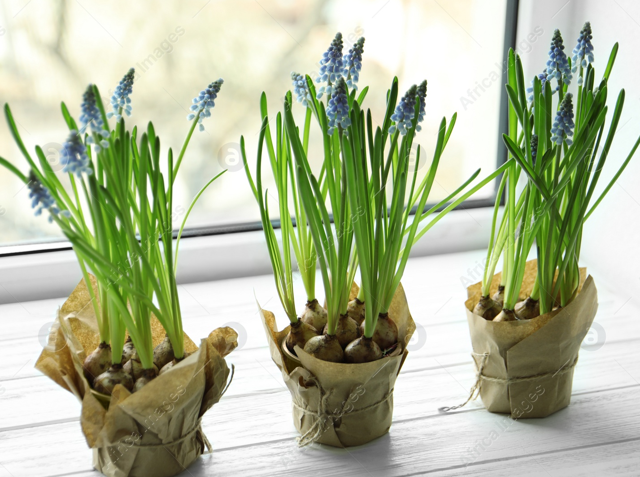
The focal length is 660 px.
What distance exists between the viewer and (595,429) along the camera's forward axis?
829mm

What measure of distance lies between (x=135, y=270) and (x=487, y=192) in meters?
1.00

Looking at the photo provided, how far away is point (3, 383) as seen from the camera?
0.96 metres

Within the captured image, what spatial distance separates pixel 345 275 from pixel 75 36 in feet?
2.59

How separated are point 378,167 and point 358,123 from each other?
5cm

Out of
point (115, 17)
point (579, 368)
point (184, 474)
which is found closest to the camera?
point (184, 474)

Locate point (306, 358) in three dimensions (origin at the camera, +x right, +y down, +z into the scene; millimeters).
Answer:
(-15, 133, 731)

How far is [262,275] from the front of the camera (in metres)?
1.35

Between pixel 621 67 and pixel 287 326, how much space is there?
0.81 metres

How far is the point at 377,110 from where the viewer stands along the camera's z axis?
4.67 feet

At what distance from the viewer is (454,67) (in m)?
1.43

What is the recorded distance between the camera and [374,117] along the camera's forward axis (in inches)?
55.9

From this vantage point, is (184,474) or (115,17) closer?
(184,474)

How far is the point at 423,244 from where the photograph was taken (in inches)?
56.3

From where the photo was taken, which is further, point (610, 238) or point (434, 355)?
point (610, 238)

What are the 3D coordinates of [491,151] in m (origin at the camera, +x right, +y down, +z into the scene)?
(0.38, -0.19, 1.48)

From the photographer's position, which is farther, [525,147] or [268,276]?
[268,276]

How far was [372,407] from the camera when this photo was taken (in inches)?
30.5

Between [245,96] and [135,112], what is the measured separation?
0.22m

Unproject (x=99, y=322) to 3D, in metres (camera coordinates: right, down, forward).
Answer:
(-0.24, 0.09, 0.73)

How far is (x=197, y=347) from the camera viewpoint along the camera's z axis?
0.78 meters

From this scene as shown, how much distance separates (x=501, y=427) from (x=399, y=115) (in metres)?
0.42

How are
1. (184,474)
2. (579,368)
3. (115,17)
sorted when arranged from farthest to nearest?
1. (115,17)
2. (579,368)
3. (184,474)
